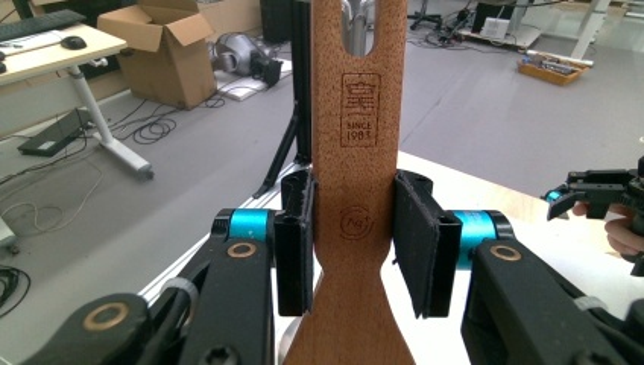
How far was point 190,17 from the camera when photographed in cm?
186.6

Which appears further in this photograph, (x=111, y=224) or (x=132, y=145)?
(x=132, y=145)

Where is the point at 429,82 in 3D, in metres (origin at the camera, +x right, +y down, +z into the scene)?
(0.805, -0.751, 2.481)

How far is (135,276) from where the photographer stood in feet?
3.902

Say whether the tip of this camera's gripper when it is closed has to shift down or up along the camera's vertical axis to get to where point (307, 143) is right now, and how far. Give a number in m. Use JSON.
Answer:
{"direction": "up", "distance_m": 0.177}

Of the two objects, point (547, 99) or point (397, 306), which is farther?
point (547, 99)

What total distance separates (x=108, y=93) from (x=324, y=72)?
2.664 metres

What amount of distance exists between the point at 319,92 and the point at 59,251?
62.61 inches

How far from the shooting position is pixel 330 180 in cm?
9.0

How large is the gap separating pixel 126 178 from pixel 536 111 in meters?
2.467

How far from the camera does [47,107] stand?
1.505m

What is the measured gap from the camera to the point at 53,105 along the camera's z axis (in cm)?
151.7

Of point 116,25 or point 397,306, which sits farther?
point 116,25

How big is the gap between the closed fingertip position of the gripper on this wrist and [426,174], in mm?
595

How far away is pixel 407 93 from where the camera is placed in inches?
92.56

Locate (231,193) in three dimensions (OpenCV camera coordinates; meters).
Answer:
(-0.420, 0.053, 1.527)

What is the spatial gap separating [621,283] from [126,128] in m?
2.222

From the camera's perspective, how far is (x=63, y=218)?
1.402m

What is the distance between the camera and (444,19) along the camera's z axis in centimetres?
345.8

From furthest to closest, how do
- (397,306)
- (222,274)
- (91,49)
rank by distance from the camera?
(91,49), (397,306), (222,274)

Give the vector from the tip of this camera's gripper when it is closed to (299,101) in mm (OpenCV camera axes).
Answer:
(-99, -333, 1210)

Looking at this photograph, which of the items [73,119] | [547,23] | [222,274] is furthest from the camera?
[547,23]

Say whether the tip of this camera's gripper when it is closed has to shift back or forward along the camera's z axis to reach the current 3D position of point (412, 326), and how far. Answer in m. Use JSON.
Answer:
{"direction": "forward", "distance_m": 0.307}

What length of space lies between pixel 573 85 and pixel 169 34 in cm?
281.0

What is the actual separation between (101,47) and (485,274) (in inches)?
59.24

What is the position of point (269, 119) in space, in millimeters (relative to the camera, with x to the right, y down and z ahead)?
(-325, -390, 2039)

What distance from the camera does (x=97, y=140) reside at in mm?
1847
